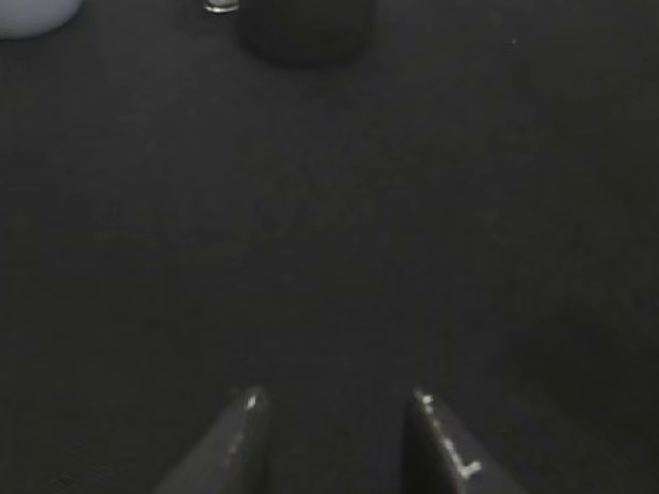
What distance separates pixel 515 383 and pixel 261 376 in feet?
0.362

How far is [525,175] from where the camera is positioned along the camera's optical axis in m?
0.396

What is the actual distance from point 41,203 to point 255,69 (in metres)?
0.156

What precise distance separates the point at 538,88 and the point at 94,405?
314 mm

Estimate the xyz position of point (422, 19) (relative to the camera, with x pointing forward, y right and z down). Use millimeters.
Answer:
(488, 62, -154)

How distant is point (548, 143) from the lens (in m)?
0.412

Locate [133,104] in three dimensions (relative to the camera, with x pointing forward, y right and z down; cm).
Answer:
(42.5, -11.6, -8.5)

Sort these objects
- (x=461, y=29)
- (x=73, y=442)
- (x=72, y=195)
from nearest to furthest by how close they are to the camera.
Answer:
(x=73, y=442) → (x=72, y=195) → (x=461, y=29)

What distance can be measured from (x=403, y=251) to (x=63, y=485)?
18.6 centimetres

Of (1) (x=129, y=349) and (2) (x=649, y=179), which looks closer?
(1) (x=129, y=349)

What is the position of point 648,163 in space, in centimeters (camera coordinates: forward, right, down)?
(40.3, 17.7, -4.6)

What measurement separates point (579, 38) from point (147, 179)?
0.969 feet

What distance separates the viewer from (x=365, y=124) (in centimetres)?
41.9

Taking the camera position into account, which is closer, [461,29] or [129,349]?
[129,349]

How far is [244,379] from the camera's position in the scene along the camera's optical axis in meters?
0.311

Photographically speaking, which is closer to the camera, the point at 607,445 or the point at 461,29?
the point at 607,445

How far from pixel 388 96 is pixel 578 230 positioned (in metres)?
0.139

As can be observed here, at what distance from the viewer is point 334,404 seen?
30.5 cm

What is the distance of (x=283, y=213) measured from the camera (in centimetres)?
37.3

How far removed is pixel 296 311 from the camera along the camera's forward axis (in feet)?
1.096

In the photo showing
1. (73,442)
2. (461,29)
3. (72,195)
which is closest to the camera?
(73,442)

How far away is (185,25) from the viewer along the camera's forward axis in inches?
18.79

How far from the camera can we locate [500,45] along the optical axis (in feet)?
1.546
